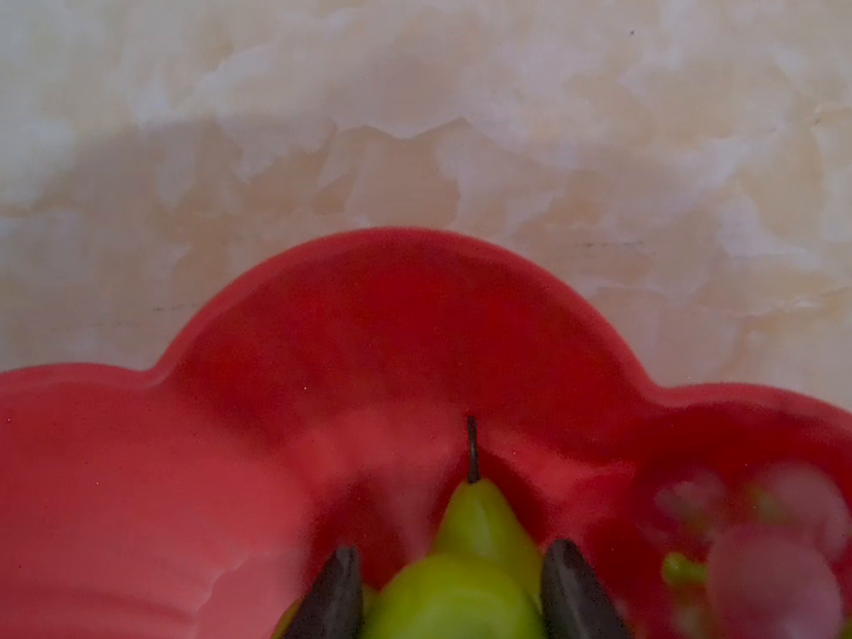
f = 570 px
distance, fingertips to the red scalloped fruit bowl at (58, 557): 82 mm.
